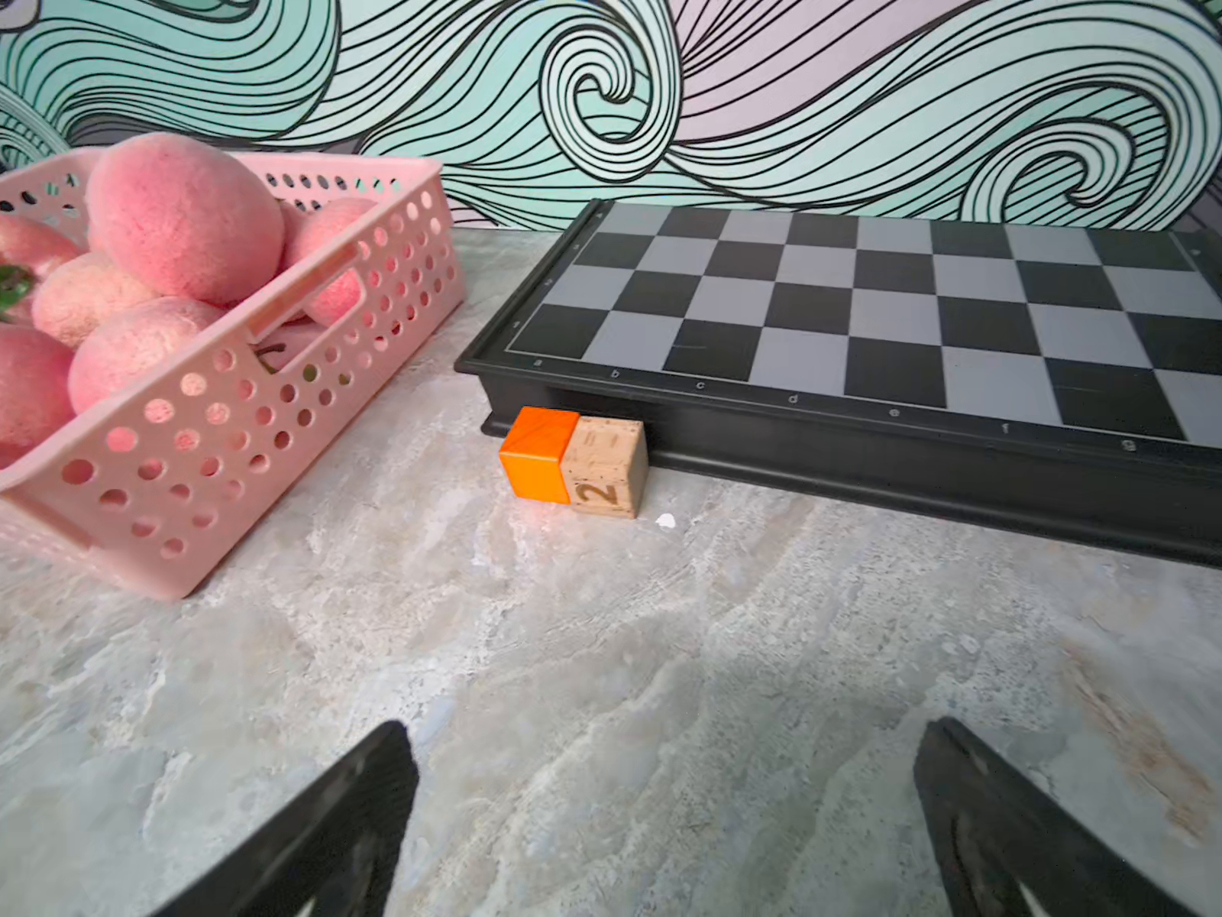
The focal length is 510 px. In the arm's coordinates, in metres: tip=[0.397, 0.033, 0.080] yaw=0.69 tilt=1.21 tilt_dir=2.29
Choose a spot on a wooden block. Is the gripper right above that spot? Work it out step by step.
Wooden block: pixel (606, 469)
Going straight down, the gripper lands at: (675, 833)
Gap right in the picture ≈ -0.024 m
Gap up in the picture ≈ 0.111 m
Picture right, in the arm's axes = (cos(yaw), sin(yaw)) = (cos(0.69), sin(0.69)) = (0.771, 0.637)
Picture up, in the arm's axes = (-sin(yaw), cos(yaw)) = (-0.637, 0.771)
Move = gap right × picture right + gap up × picture up = -0.024 × (0.771, 0.637) + 0.111 × (-0.637, 0.771) = (-0.089, 0.070) m
Target = tip + move = (0.397, 0.033) + (-0.089, 0.070) = (0.308, 0.103) m
Distance to move = √((-0.089)² + 0.070²) = 0.113 m
Lined up (within 0.02 m)? 0.113 ≥ 0.02, so no
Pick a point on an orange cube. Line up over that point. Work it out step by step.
Orange cube: pixel (541, 453)
Going straight down, the gripper lands at: (675, 833)
Gap right in the picture ≈ -0.053 m
Gap up in the picture ≈ 0.121 m
Picture right, in the arm's axes = (cos(yaw), sin(yaw)) = (cos(0.69), sin(0.69)) = (0.771, 0.637)
Picture up, in the arm's axes = (-sin(yaw), cos(yaw)) = (-0.637, 0.771)
Move = gap right × picture right + gap up × picture up = -0.053 × (0.771, 0.637) + 0.121 × (-0.637, 0.771) = (-0.118, 0.060) m
Target = tip + move = (0.397, 0.033) + (-0.118, 0.060) = (0.279, 0.093) m
Distance to move = √((-0.118)² + 0.060²) = 0.132 m
Lined up to begin with (within 0.02 m)? 0.132 ≥ 0.02, so no
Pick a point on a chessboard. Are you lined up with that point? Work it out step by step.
Chessboard: pixel (932, 319)
Going straight down, the gripper lands at: (675, 833)
Gap right in the picture ≈ 0.124 m
Gap up in the picture ≈ 0.177 m
Picture right, in the arm's axes = (cos(yaw), sin(yaw)) = (cos(0.69), sin(0.69)) = (0.771, 0.637)
Picture up, in the arm's axes = (-sin(yaw), cos(yaw)) = (-0.637, 0.771)
Move = gap right × picture right + gap up × picture up = 0.124 × (0.771, 0.637) + 0.177 × (-0.637, 0.771) = (-0.017, 0.215) m
Target = tip + move = (0.397, 0.033) + (-0.017, 0.215) = (0.380, 0.248) m
Distance to move = √((-0.017)² + 0.215²) = 0.216 m
Lined up (within 0.02 m)? 0.216 ≥ 0.02, so no
